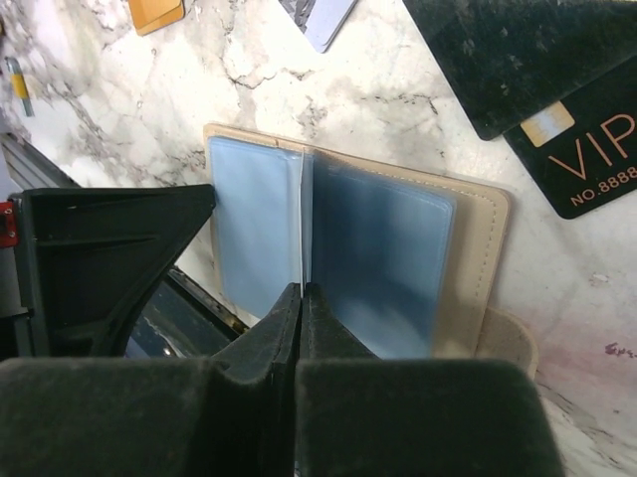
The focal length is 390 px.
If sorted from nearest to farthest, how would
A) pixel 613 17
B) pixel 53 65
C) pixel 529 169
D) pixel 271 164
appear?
pixel 613 17
pixel 529 169
pixel 271 164
pixel 53 65

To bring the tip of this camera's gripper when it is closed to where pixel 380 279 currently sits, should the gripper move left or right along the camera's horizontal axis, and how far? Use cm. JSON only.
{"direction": "right", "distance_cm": 3.0}

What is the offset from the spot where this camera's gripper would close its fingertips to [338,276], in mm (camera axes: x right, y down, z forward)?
(14, -4, 23)

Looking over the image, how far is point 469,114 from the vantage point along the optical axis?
0.116 meters

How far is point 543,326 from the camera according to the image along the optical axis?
0.123 m

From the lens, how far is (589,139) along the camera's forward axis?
0.322ft

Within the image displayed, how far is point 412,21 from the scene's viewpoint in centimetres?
12.0

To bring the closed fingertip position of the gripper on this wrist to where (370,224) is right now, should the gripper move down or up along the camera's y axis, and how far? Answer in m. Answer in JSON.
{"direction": "up", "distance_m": 0.026}

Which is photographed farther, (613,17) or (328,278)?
(328,278)

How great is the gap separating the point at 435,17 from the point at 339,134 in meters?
0.053

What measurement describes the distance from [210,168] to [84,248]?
0.242 ft

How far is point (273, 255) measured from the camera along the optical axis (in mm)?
196

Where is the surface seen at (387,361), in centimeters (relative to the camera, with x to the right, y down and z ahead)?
(0.6, 1.1, 3.4)

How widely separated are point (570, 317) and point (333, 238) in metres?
0.090

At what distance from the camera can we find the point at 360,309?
17.0cm

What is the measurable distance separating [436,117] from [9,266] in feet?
0.575

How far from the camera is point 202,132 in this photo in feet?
0.710

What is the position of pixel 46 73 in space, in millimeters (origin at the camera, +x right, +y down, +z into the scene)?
(-255, -155, 358)

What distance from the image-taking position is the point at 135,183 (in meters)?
0.301

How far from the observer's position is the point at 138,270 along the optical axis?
0.180m

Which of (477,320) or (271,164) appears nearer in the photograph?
(477,320)

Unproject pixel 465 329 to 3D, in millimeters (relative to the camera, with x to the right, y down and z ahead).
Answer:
(53, 32, 142)

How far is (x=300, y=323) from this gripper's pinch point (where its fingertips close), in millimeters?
46

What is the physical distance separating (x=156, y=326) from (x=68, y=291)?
0.215 meters

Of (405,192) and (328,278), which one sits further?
(328,278)

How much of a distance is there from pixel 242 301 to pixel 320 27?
15.0cm

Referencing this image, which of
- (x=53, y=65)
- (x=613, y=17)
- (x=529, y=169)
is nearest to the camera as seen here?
(x=613, y=17)
